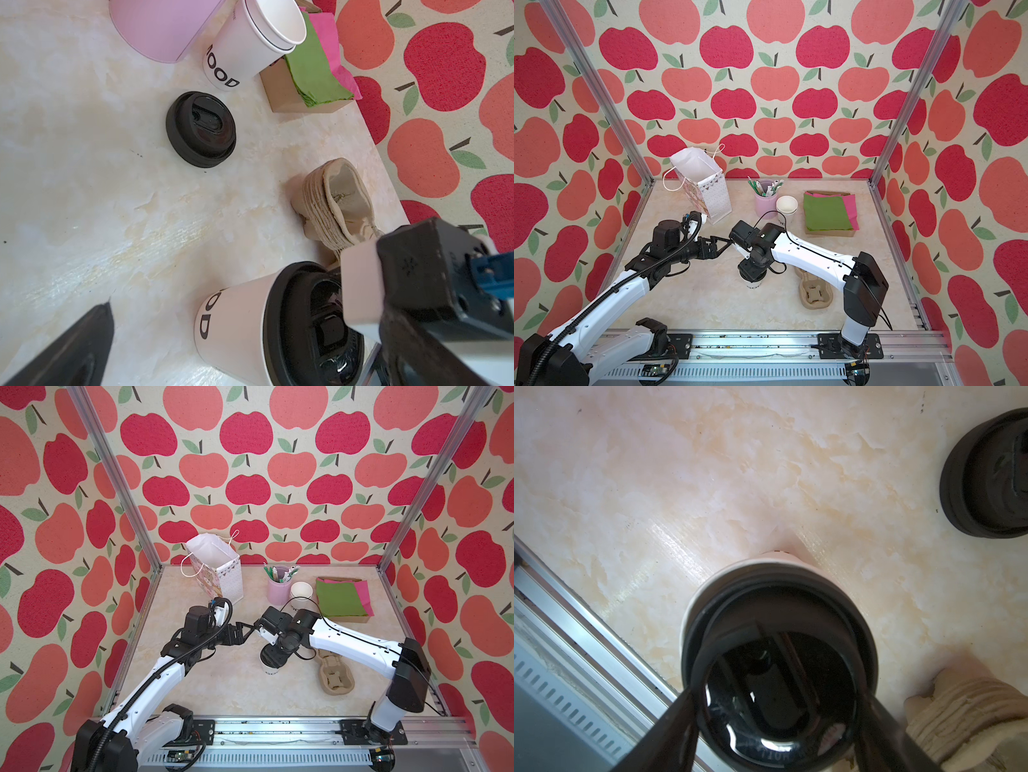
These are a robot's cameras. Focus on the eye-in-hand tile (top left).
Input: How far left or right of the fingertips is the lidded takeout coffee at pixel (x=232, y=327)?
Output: 0.008 m to the left
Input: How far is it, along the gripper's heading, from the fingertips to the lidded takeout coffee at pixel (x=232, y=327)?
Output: 0.075 m
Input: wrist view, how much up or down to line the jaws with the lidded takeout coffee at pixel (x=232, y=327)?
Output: 0.119 m down
